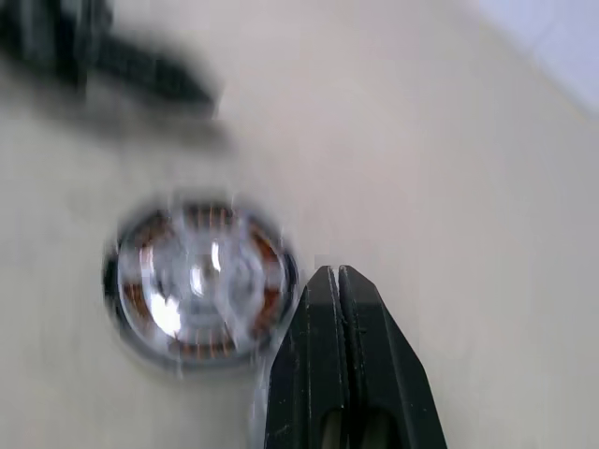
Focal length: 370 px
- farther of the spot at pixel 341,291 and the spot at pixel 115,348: the spot at pixel 115,348
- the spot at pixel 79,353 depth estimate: 0.14 metres
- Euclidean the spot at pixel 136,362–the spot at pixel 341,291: 0.11 metres
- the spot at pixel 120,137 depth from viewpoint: 0.22 metres
